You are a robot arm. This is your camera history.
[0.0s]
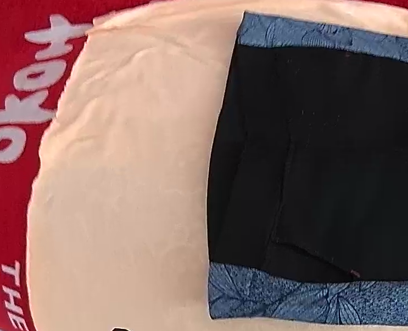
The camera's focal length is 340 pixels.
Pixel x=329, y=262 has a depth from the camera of 252 mm.
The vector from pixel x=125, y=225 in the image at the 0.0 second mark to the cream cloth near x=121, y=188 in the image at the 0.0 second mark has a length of 40 mm.
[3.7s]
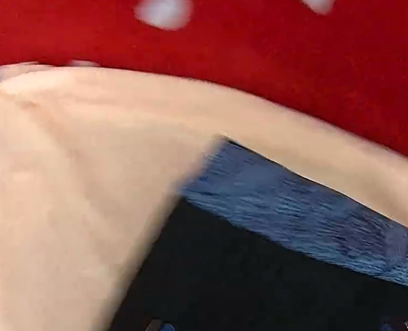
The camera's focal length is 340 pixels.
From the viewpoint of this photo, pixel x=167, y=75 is 224 mm away.
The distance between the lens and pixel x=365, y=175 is 179 mm.
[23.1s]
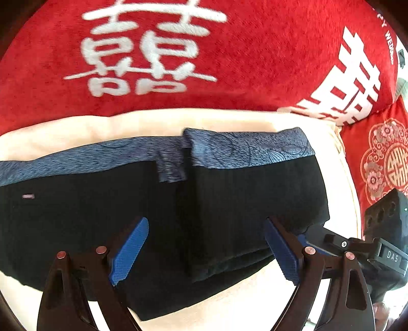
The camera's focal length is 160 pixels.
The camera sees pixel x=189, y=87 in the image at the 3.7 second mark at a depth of 215 mm.
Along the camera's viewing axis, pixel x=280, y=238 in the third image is 86 mm out.
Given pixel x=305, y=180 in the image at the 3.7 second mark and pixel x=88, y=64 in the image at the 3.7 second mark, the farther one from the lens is pixel x=88, y=64 in the image at the 3.7 second mark.
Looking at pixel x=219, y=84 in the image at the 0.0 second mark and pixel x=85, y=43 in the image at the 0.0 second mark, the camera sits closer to pixel x=219, y=84 in the image at the 0.0 second mark.
